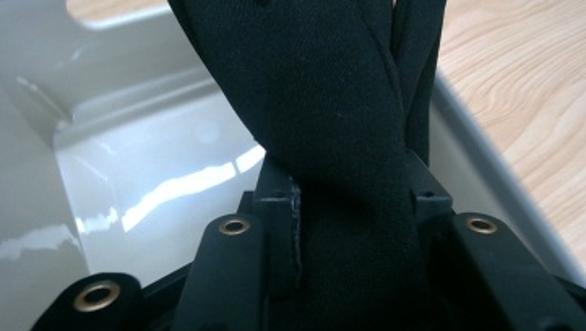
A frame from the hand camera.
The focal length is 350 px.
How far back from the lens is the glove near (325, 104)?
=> 8.1 cm, roughly.
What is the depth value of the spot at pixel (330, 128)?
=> About 8.2 cm.
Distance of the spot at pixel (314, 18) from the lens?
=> Estimated at 7.8 cm.
